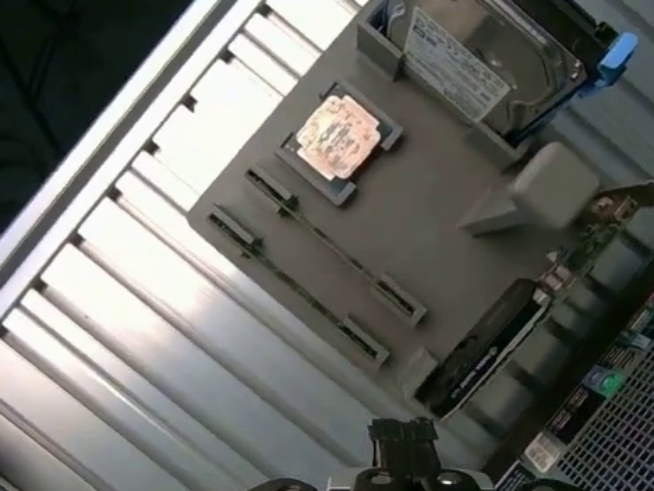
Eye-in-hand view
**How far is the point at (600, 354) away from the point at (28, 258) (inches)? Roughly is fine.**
15

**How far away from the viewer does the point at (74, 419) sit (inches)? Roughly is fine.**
15

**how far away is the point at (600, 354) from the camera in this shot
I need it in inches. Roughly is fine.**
14

